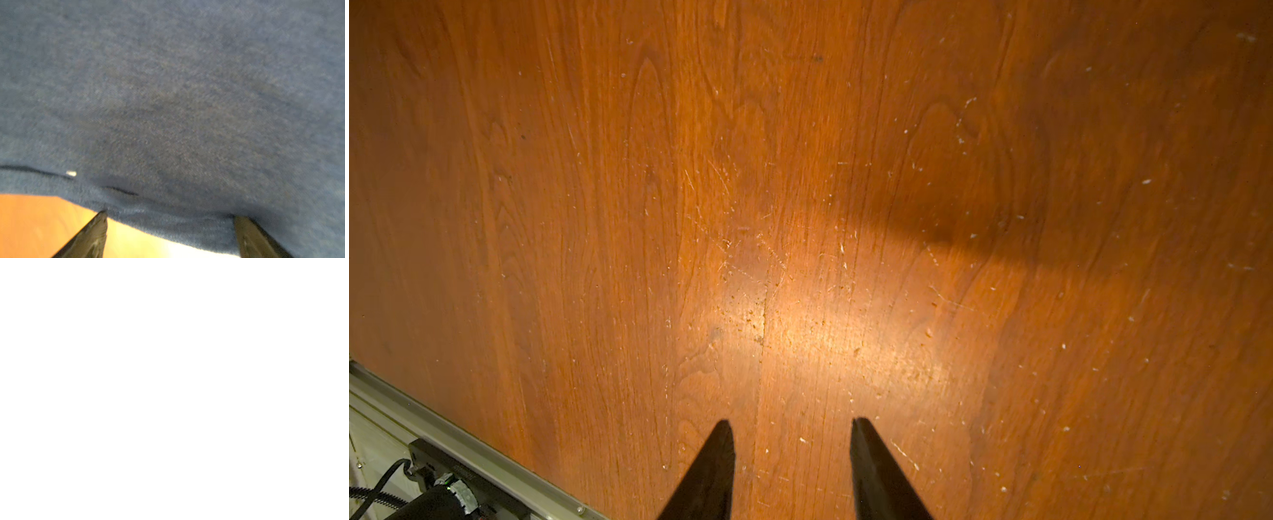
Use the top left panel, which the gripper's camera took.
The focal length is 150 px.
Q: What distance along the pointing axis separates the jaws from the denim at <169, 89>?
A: That'd be 26 millimetres.
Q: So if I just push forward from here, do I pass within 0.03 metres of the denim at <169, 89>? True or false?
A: False
